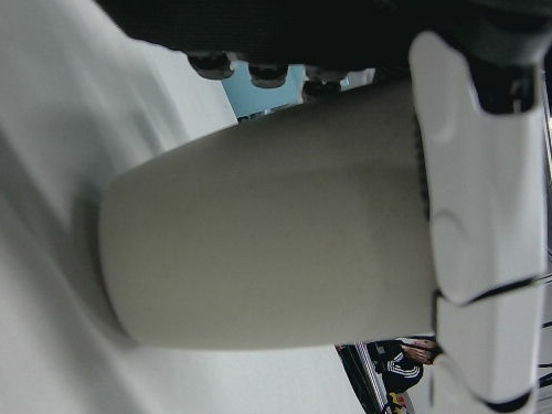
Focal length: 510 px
Euclidean distance the cup at <267, 237> to point <519, 202>:
5.2 cm
depth reading for the cup at <267, 237>:
11.0 cm
closer to camera (point <0, 150> vs point <199, 380>):
Point <0, 150>
point <324, 113> range from camera:
11.4 cm
3D distance between point <0, 150> and point <463, 60>:
10.7 cm
closer: point <519, 202> or point <108, 144>:
Point <519, 202>
